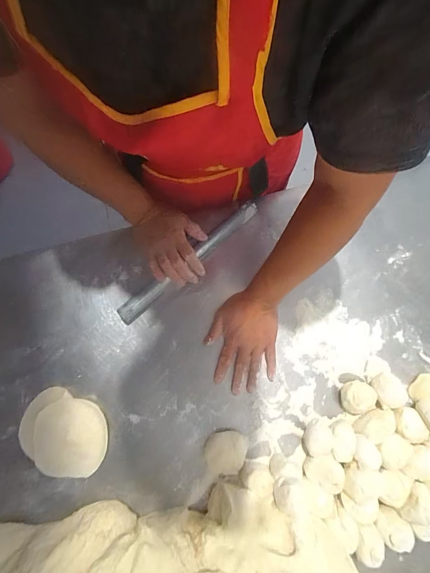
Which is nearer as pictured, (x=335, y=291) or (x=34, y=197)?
(x=335, y=291)

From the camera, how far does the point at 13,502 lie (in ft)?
1.424

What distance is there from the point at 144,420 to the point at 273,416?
0.205 metres

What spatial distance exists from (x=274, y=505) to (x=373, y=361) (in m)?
0.267

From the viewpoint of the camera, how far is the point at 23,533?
40.4cm

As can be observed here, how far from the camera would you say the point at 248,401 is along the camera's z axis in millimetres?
472

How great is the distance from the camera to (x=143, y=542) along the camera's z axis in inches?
14.01

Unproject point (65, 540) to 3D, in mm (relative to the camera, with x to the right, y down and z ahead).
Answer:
(-191, 325, 368)

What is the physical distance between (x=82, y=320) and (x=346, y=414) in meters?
0.458

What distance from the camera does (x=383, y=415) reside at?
441 mm

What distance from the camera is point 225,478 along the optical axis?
1.470 feet

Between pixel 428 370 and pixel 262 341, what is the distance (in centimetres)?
27.3

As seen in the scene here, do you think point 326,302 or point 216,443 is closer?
point 216,443

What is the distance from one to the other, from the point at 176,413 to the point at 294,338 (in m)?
0.228

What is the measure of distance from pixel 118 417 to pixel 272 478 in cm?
25.1

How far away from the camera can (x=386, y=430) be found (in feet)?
1.404

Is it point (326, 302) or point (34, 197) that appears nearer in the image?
point (326, 302)

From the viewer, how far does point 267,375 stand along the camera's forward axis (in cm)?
48.2

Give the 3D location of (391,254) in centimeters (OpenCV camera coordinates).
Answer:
(31.7, -5.6, 53.3)

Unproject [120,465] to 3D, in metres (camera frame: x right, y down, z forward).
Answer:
(-0.148, 0.280, 0.452)

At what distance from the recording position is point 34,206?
4.914 feet
